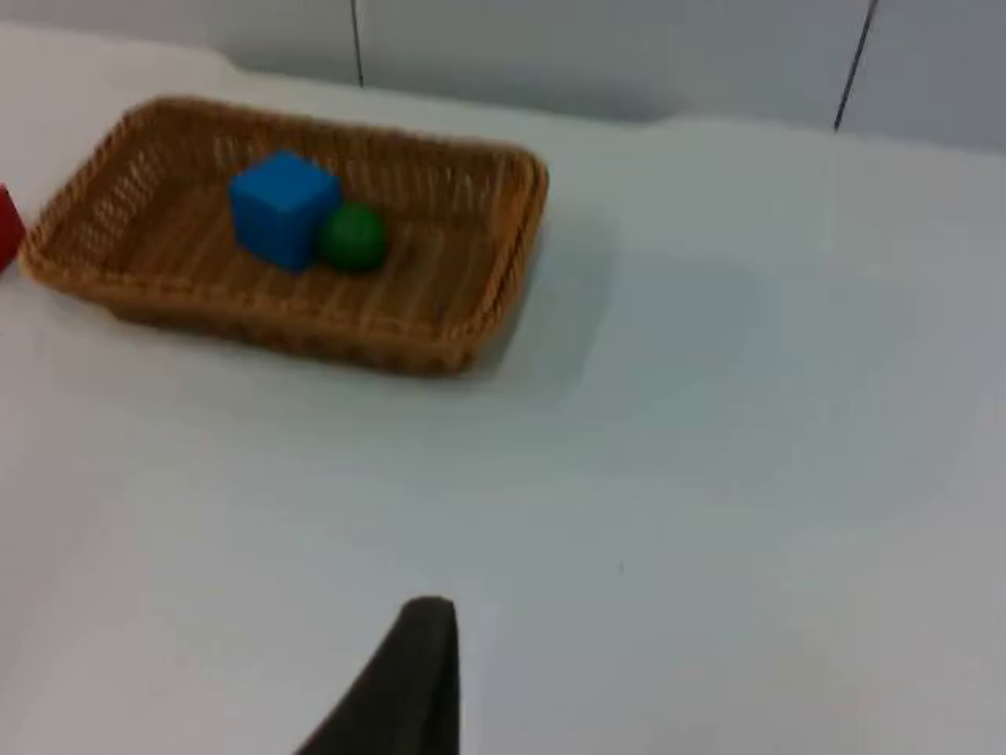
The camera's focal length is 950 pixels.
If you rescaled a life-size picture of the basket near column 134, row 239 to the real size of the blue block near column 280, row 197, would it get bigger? No
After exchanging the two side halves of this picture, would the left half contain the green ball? No
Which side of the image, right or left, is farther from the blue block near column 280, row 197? Right
